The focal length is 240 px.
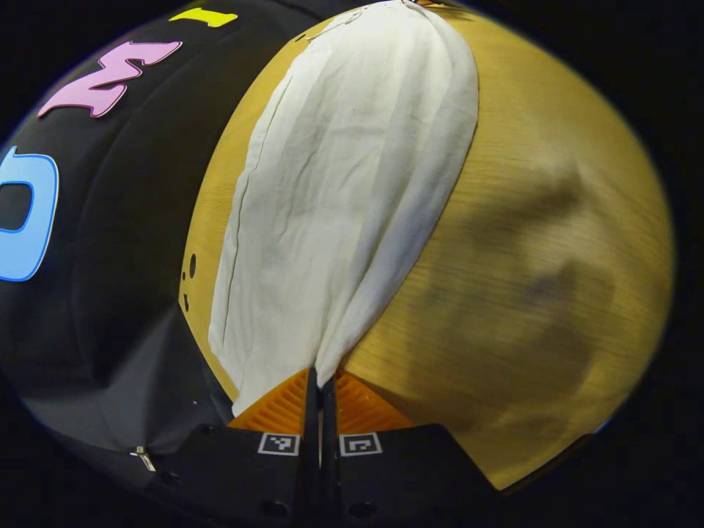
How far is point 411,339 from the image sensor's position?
0.10 metres

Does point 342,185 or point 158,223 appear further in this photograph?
point 158,223

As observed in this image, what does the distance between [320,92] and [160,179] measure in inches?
17.75

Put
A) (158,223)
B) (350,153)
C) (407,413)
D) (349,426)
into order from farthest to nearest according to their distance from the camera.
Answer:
(158,223) > (350,153) > (407,413) > (349,426)

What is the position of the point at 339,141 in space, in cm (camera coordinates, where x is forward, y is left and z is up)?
(14.3, 0.6, 9.7)

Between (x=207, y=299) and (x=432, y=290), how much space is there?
321mm

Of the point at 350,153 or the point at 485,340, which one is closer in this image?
the point at 485,340

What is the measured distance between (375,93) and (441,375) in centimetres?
19.8

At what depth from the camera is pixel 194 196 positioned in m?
0.47

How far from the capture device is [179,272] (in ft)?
1.60

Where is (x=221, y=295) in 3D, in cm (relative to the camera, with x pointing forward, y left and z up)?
(24.6, 15.4, -4.2)

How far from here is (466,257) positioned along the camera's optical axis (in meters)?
0.09

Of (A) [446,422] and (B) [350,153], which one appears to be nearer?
(A) [446,422]

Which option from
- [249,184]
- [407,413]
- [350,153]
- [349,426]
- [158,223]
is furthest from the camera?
[158,223]

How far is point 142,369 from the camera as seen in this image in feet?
1.10

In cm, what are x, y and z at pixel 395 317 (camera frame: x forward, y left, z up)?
(11.1, -2.2, -3.0)

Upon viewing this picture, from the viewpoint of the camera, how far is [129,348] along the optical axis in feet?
1.10

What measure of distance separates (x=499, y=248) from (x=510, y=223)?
13 mm

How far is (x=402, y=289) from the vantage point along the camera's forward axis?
111mm

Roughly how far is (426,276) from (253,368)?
16.8cm

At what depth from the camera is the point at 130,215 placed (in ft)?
1.05

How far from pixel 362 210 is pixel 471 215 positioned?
0.193 feet

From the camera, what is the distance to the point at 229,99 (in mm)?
416
